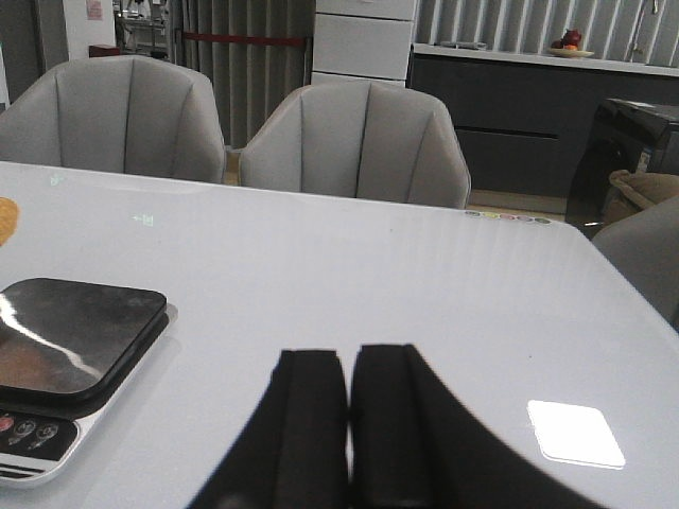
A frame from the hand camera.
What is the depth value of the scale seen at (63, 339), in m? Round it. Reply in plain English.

That's 0.39 metres.

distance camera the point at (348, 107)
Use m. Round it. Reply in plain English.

1.16 metres.

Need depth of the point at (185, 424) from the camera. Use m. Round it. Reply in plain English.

It's 0.37 metres away.

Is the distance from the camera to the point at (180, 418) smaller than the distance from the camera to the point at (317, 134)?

yes

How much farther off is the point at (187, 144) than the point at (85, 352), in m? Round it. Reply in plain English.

I'd say 0.74 metres.

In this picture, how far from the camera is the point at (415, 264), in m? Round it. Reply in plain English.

It's 0.65 metres away.

